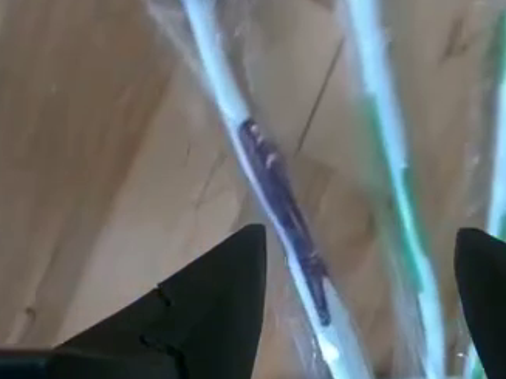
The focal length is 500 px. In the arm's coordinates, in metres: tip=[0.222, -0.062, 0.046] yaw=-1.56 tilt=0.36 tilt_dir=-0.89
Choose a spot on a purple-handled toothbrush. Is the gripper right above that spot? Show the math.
Purple-handled toothbrush: pixel (249, 150)
Spot straight below the gripper: (307, 214)
Error right in the picture ~ -0.017 m
Error up in the picture ~ 0.020 m
Picture right, in the arm's axes = (cos(yaw), sin(yaw)) = (cos(-1.56), sin(-1.56)) = (0.011, -1.000)
Picture up, in the arm's axes = (-sin(yaw), cos(yaw)) = (1.000, 0.011)
Move = error right * picture right + error up * picture up = -0.017 * (0.011, -1.000) + 0.020 * (1.000, 0.011) = (0.020, 0.017) m
Goal = tip + move = (0.222, -0.062) + (0.020, 0.017) = (0.242, -0.045) m
Distance to move = sqrt(0.020**2 + 0.017**2) = 0.026 m
Lined up (within 0.02 m)? 0.026 >= 0.02, so no
